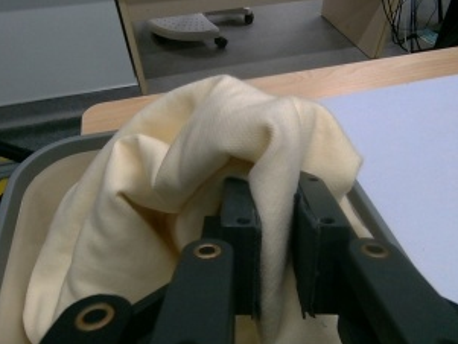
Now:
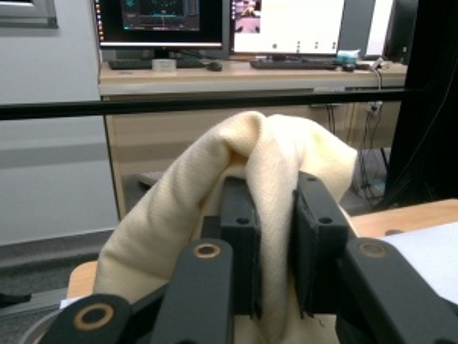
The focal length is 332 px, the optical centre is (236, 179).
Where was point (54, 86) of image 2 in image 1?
out of view
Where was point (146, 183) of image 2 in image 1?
[162, 35]
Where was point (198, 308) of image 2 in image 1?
on the gripper
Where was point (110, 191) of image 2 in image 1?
[121, 40]
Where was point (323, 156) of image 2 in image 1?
moved
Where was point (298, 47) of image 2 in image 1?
out of view
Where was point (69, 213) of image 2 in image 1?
[80, 68]
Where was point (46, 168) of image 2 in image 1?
[44, 12]
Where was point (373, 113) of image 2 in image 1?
out of view
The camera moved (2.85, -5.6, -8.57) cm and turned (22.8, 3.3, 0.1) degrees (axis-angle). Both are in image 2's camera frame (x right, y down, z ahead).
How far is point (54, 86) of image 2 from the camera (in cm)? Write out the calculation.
Same point in image 1: out of view, so can't triangulate
Estimated depth ≈ 117.8 cm
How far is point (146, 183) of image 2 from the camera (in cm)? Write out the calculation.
Same point in image 1: (162, 35)
Lens distortion: small
Corrected for the turn = (162, 35) rotated by (-22.8, -3.3, -0.1) degrees = (148, 174)
Disparity in y = 174 − 183 = -9 px, too small to triangulate
Estimated depth ≈ 195.1 cm
